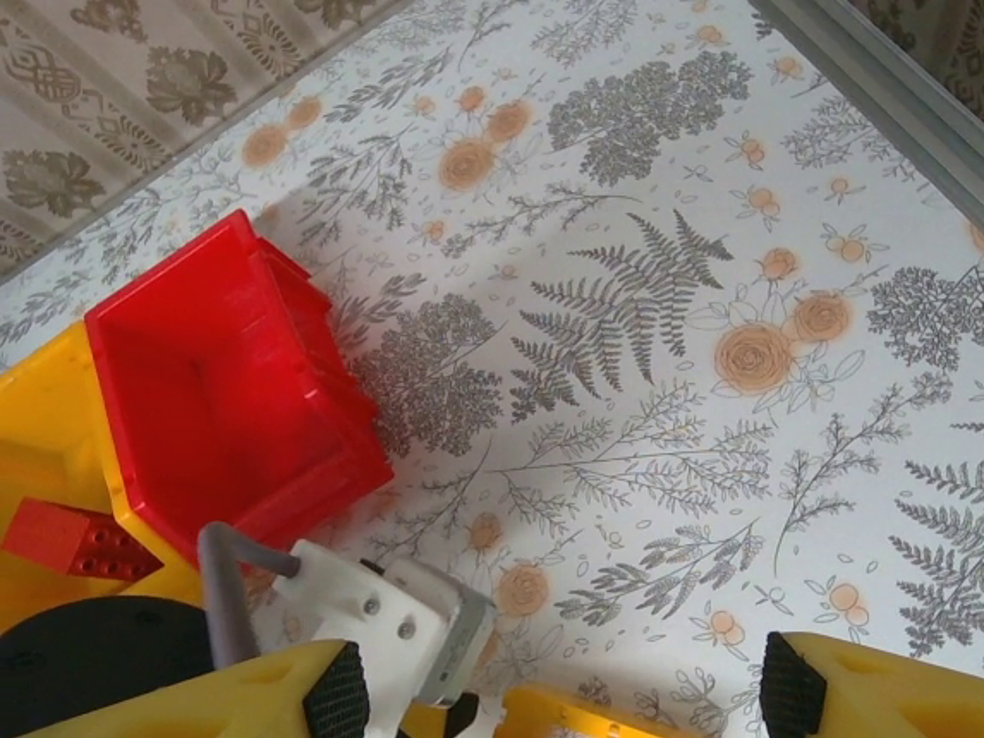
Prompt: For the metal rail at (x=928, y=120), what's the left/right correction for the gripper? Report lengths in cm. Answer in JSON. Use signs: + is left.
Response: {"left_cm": -21}

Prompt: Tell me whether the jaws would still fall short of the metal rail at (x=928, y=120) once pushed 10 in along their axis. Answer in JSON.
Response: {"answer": true}

